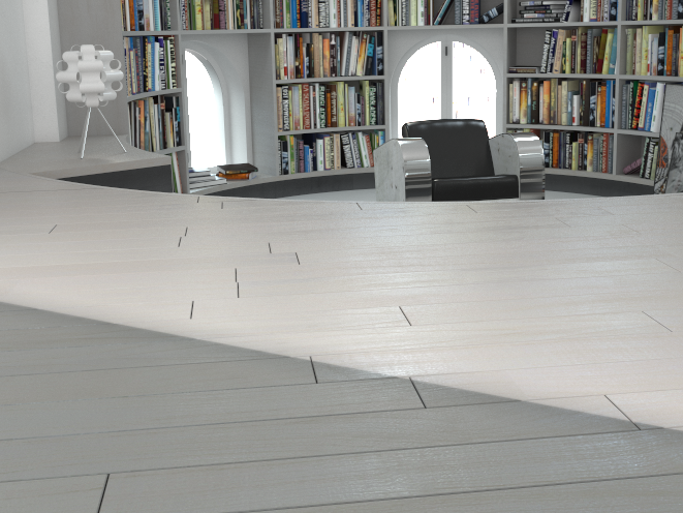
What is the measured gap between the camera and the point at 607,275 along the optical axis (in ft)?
6.90

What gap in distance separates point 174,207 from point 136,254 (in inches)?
26.0

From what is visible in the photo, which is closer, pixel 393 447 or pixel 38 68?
pixel 393 447

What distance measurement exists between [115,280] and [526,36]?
5.73 m

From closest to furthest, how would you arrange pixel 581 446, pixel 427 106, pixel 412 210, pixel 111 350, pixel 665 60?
pixel 581 446
pixel 111 350
pixel 412 210
pixel 665 60
pixel 427 106

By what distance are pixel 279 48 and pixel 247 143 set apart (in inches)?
32.0

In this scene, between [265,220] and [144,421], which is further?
[265,220]

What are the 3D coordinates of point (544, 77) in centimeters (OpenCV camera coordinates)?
(154, -137, 691)

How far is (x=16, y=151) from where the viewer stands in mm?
4568

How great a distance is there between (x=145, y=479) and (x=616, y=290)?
1174mm

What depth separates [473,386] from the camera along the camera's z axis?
1.48 meters

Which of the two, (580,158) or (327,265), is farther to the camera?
(580,158)

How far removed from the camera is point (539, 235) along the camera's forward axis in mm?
2520

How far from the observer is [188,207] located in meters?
3.05

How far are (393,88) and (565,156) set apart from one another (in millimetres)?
1596

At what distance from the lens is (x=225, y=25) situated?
21.6ft

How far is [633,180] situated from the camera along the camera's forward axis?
6.56 metres

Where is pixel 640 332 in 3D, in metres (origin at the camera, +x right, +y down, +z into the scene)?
(0.56, 0.14, 1.71)

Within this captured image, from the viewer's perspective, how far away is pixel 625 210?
2.82 meters

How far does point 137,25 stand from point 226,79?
1.54 metres

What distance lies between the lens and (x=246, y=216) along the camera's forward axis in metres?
2.87

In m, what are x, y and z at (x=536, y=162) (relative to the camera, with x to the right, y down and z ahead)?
(1.09, -0.52, 5.10)

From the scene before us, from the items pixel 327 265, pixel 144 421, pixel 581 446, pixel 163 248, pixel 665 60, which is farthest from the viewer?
pixel 665 60
